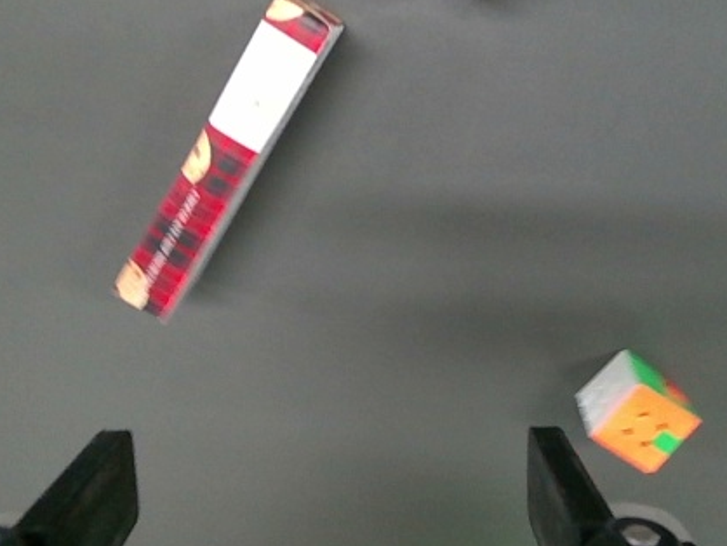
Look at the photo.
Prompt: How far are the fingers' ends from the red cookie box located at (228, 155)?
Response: About 11.9in from the red cookie box located at (228, 155).

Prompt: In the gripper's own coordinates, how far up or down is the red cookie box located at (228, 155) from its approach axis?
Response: The TCP, moving up or down in the end effector's frame to center on the red cookie box located at (228, 155), needs to go 1.7in up.

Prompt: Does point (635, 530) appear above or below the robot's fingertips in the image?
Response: Point (635, 530) appears below the robot's fingertips in the image.

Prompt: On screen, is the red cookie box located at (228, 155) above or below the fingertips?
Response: In the photo, the red cookie box located at (228, 155) is above the fingertips.

